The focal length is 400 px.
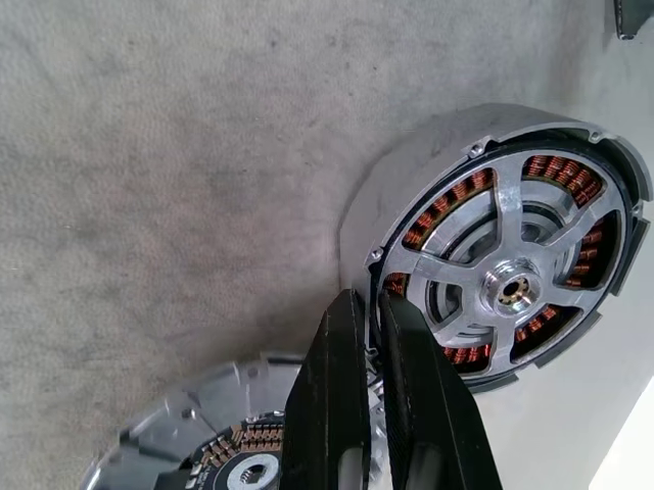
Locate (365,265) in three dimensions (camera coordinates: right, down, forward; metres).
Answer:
(0.010, 0.005, 0.096)

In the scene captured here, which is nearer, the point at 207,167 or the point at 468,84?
the point at 207,167

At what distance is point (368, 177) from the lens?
11.8cm

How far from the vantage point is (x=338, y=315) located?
0.08 metres

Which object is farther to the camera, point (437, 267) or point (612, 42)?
point (612, 42)

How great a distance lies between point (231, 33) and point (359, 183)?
0.171 feet

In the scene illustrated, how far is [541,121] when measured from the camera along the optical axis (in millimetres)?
95

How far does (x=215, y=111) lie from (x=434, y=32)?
0.07 metres

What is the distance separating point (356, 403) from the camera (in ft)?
0.21

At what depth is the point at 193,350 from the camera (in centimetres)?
10.9

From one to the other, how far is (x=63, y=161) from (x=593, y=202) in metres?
0.13

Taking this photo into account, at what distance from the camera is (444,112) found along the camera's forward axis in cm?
12.7

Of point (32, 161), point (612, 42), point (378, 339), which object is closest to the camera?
point (32, 161)

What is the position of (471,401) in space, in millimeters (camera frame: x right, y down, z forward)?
(25, 26, 67)

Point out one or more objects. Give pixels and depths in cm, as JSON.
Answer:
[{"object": "spoked rotor", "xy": [450, 270], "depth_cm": 10.3}, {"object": "motor housing", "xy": [557, 166], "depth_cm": 10.2}]

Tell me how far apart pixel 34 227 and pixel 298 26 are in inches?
2.87

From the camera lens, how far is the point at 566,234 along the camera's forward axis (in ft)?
0.36

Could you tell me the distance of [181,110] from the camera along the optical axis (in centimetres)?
8.8
